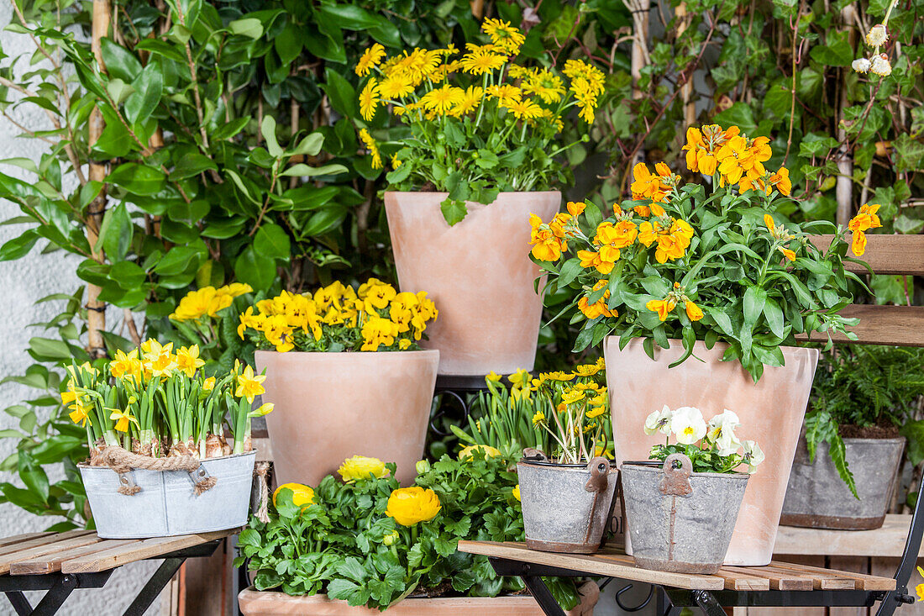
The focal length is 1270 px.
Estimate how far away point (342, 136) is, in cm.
192.6
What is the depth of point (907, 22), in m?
1.80
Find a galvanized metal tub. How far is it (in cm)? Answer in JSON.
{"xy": [170, 499], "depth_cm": 138.7}
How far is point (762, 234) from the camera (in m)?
1.25
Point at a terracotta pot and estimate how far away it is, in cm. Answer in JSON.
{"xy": [714, 397], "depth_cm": 125.7}
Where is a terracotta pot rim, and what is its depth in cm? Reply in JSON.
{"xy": [703, 343], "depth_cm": 126.6}
